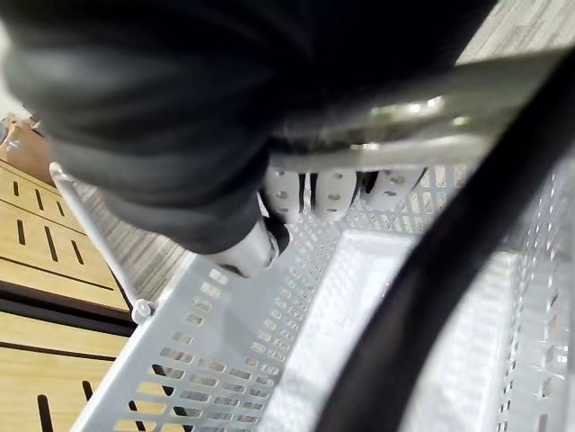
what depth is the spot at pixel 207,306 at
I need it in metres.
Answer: The camera is 0.215 m from the spot at pixel 207,306.
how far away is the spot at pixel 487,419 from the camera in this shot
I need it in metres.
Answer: About 0.225 m from the camera.
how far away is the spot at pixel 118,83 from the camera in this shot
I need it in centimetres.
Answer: The spot at pixel 118,83 sits about 4.3 cm away.
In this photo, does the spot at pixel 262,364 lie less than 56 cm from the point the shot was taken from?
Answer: Yes.
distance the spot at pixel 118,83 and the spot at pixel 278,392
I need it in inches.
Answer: Roughly 13.5 in.
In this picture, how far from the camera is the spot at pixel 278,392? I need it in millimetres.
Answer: Close to 310 mm.
